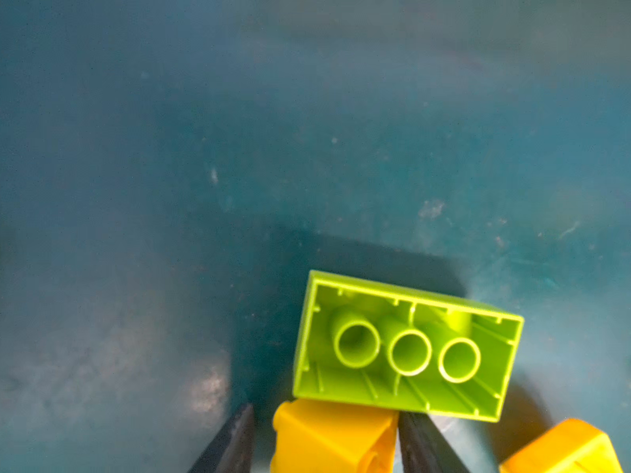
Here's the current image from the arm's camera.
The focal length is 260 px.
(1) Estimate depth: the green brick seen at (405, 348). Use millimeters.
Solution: 79
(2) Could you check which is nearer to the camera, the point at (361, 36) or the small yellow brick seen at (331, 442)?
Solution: small yellow brick seen at (331, 442)
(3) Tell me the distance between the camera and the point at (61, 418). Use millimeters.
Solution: 87
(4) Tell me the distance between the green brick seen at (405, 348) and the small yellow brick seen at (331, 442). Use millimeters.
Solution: 33
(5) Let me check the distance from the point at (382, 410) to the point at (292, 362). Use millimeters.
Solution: 34
